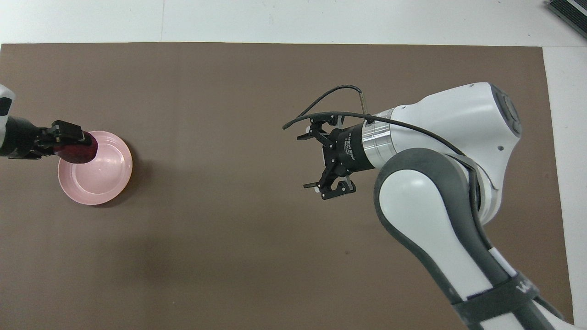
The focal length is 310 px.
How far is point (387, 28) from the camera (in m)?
0.945
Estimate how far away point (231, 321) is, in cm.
82.1
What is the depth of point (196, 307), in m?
0.824
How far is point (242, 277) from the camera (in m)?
0.838
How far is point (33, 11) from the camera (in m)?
0.942
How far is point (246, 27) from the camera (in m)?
0.939
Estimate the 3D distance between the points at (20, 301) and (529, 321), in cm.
108.6
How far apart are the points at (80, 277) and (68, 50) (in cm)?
64.9
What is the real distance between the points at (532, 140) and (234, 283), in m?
0.920
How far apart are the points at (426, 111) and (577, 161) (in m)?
0.816
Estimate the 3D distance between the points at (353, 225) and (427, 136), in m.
0.510
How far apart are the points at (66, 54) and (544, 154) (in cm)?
141.3
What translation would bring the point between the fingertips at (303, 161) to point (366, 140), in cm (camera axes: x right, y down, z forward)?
8.5, -2.9, -15.9
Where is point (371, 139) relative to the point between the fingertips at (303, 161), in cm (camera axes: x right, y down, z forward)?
9.1, -3.0, -16.6
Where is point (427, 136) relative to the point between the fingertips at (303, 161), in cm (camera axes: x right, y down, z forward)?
14.6, -2.8, -22.2
